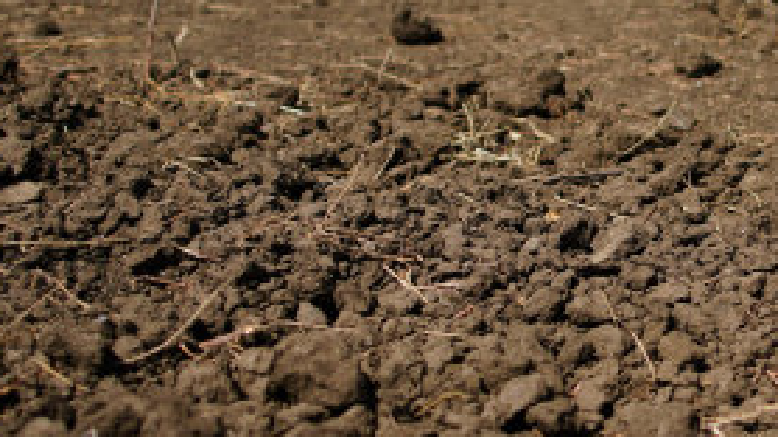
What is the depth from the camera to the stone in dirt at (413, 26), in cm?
548.8
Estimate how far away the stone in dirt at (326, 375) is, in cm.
255.1
